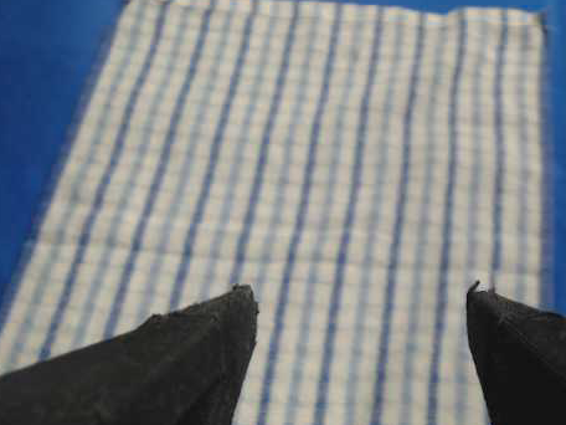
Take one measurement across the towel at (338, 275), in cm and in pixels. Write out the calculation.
Real span ≈ 24.7 cm
Edge pixels: (28, 254), (543, 290)
Span in the image = √((543 − 28)² + (290 − 254)²) = 516 px
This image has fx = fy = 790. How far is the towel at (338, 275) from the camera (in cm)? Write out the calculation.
Distance from the camera = focal length × real span ÷ span in the image = 790 × 24.7 ÷ 516 = 37.8 cm
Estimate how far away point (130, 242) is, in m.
0.39
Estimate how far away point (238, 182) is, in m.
0.41
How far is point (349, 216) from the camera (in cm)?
40.0
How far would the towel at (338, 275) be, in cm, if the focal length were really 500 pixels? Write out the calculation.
Distance from the camera = focal length × real span ÷ span in the image = 500 × 24.7 ÷ 516 = 23.9 cm
